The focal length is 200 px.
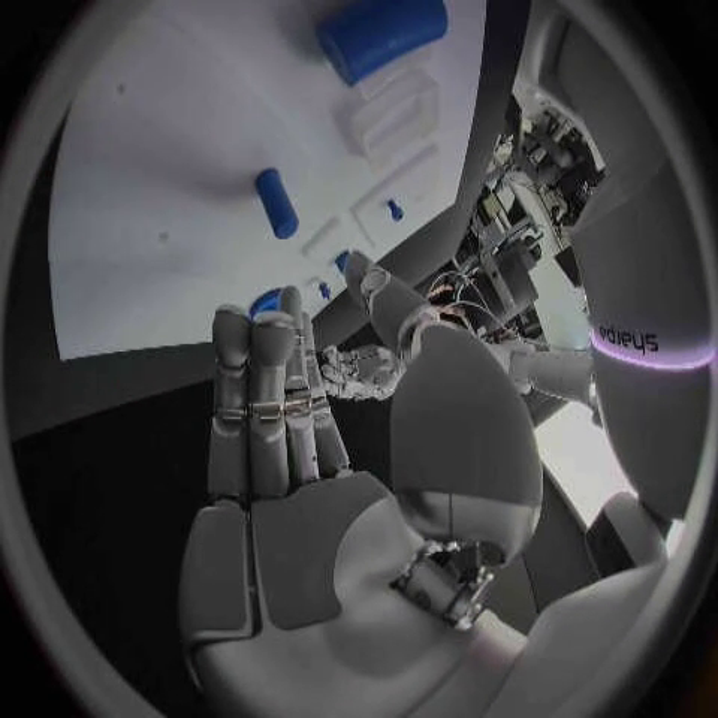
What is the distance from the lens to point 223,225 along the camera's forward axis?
0.365 ft

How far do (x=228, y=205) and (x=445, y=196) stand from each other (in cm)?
29.5

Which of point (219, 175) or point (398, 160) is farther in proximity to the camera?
point (398, 160)

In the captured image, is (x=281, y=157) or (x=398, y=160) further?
(x=398, y=160)

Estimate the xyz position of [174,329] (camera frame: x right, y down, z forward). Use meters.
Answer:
(-0.191, -0.025, 0.163)

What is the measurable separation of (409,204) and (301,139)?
0.175 meters

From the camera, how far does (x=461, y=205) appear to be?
321 mm

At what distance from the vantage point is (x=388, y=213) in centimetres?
22.6

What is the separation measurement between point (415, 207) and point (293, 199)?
182 mm

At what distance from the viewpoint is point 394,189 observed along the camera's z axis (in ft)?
0.611

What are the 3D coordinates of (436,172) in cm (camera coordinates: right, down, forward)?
(9.9, -18.0, 19.1)

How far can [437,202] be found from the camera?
0.857 feet

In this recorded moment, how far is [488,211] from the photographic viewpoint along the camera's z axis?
1135 mm

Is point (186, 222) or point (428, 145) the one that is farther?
point (428, 145)

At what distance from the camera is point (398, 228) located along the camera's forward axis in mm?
275

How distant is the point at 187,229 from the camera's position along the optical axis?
0.305 feet

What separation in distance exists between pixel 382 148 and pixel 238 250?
0.456ft
